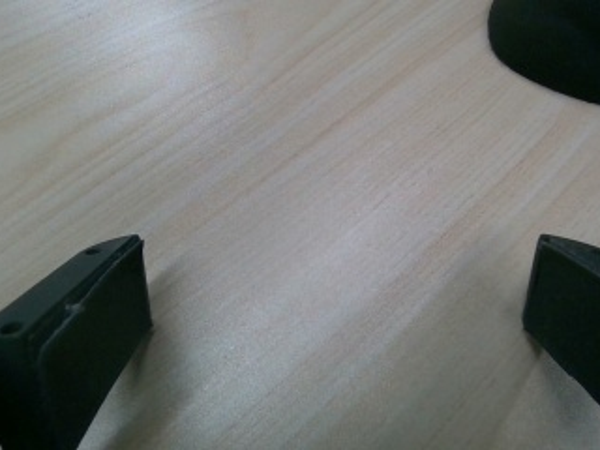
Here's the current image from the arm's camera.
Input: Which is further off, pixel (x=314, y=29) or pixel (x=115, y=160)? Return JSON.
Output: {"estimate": "pixel (x=314, y=29)"}
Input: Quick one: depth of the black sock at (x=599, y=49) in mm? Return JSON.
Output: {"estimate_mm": 141}
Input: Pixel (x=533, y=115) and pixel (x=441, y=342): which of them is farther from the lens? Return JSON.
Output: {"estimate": "pixel (x=533, y=115)"}
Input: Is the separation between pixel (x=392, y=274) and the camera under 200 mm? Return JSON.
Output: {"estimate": true}
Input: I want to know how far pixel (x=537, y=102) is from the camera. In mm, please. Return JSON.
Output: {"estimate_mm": 136}
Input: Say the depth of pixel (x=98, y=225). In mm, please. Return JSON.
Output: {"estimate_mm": 113}
